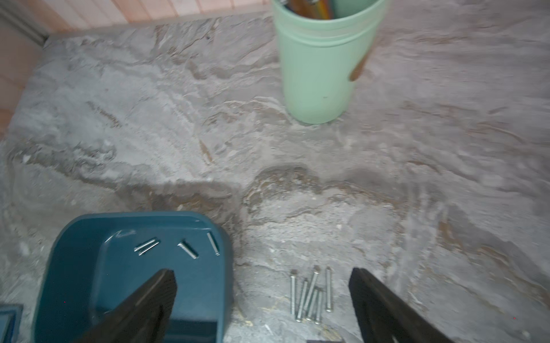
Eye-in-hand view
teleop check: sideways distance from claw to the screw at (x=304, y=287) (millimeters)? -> 50 mm to the right
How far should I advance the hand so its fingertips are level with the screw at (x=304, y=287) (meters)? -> 0.095 m
